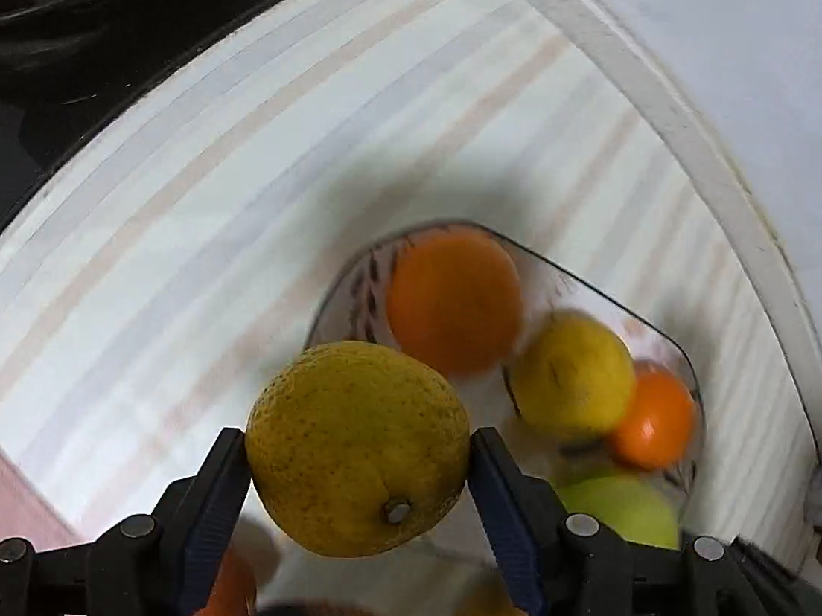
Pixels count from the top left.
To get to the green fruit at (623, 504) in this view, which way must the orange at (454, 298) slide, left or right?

right

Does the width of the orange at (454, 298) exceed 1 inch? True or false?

True.

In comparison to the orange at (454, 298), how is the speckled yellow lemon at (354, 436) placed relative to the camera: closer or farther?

closer

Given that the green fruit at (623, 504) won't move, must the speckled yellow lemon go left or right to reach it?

right

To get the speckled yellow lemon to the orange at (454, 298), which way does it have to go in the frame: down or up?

up

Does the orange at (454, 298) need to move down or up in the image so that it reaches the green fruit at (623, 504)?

down

